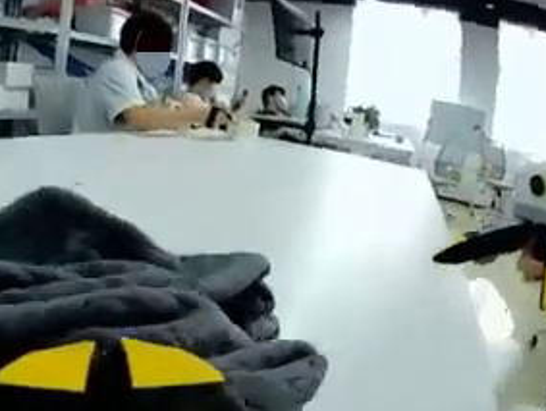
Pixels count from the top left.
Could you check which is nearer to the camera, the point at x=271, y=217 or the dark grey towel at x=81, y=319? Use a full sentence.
The point at x=271, y=217 and the dark grey towel at x=81, y=319 differ in depth, and the closer of them is the dark grey towel at x=81, y=319.
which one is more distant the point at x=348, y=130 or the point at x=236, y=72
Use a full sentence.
Comparing the point at x=348, y=130 with the point at x=236, y=72, the object at greater depth is the point at x=236, y=72.
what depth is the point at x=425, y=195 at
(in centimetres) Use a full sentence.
As far as I can tell, the point at x=425, y=195 is 126.9 cm from the camera.
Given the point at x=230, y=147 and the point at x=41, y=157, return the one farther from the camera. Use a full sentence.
Comparing the point at x=41, y=157 and the point at x=230, y=147, the more distant object is the point at x=230, y=147.
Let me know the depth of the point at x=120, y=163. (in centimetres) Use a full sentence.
Seen from the camera, the point at x=120, y=163 lies at a depth of 96.1 cm.
